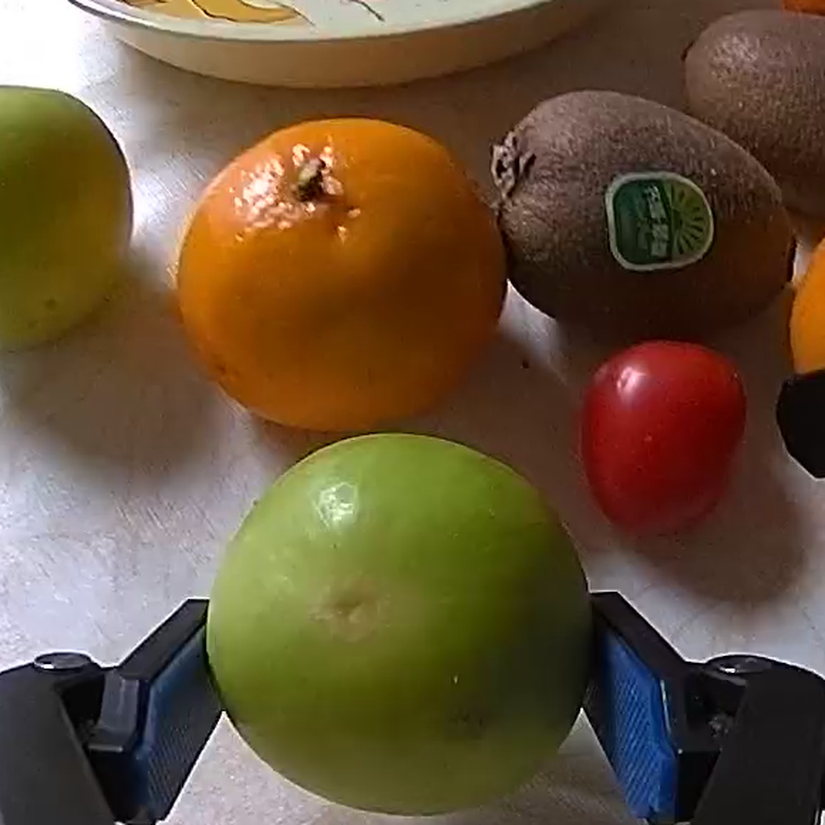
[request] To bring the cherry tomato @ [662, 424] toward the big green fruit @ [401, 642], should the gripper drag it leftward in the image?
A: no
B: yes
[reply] B: yes
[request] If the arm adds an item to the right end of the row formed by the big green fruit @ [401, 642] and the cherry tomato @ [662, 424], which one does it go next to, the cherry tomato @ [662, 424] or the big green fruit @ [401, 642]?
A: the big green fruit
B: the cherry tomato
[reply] B: the cherry tomato
